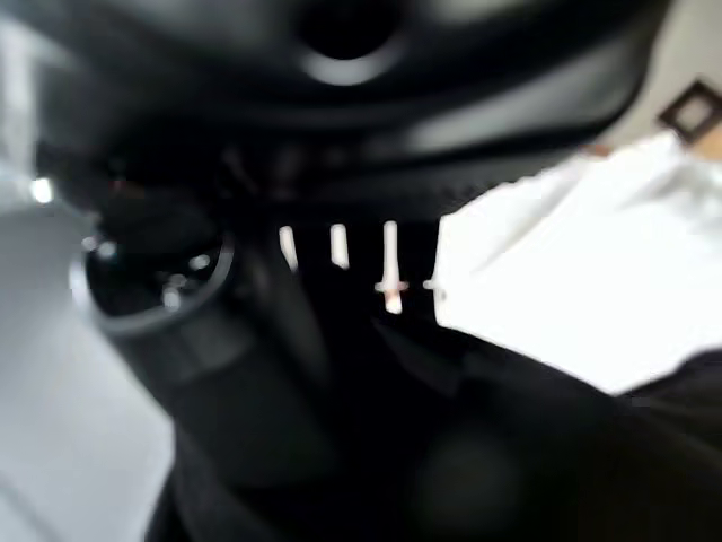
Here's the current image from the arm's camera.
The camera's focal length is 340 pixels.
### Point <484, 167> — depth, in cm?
Roughly 6.9 cm

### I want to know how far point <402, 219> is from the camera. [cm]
Roughly 8.0 cm

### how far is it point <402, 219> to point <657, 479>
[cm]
Roughly 7.9 cm

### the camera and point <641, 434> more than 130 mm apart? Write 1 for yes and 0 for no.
0

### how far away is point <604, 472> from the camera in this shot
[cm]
Roughly 7.8 cm

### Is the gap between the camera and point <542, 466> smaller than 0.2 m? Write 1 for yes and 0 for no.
1

